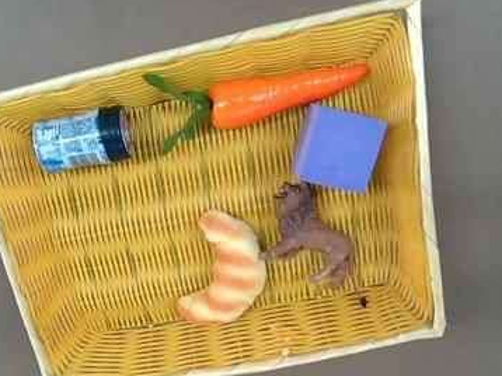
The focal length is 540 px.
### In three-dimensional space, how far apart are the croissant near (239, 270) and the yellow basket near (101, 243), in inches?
A straight line from the croissant near (239, 270) to the yellow basket near (101, 243) would be 6 in long.

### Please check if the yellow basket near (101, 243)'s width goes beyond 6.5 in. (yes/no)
Yes

